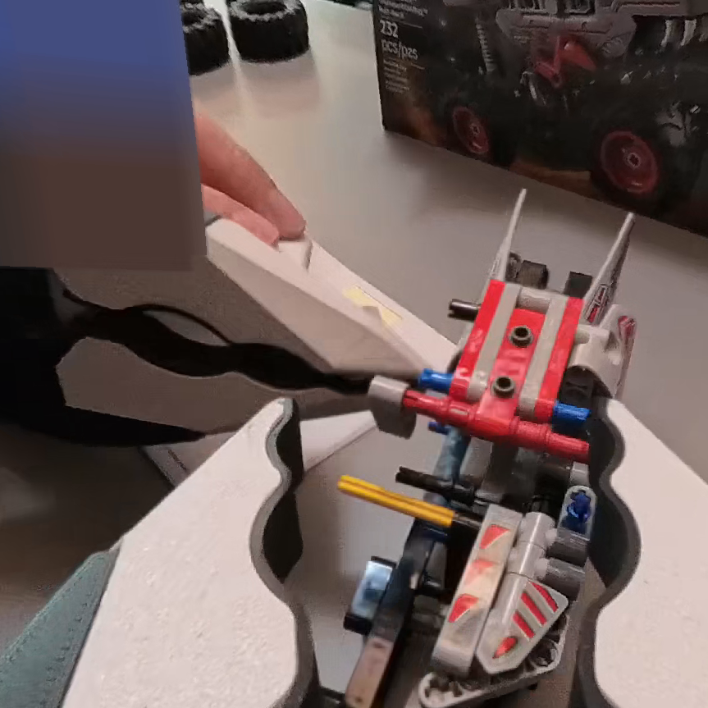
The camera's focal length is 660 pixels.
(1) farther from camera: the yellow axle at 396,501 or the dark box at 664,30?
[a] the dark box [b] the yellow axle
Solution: a
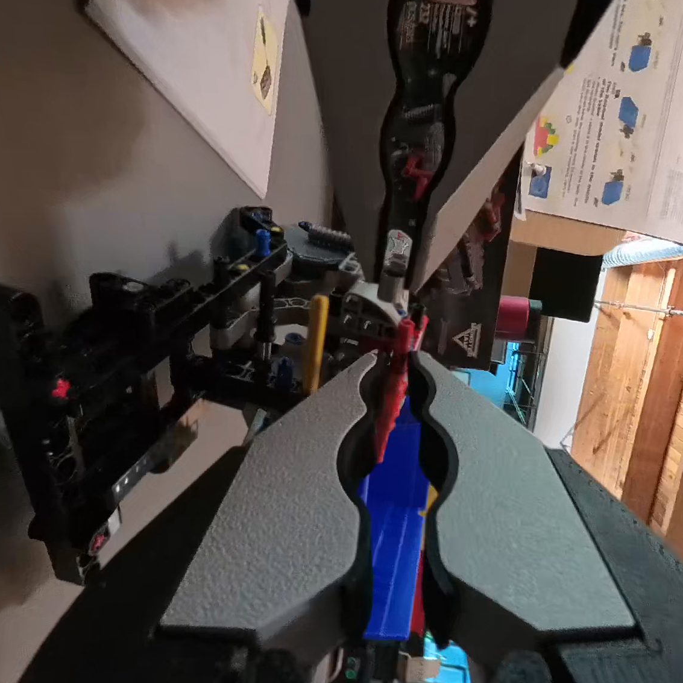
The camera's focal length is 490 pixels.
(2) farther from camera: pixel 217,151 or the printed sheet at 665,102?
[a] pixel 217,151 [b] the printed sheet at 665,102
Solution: b
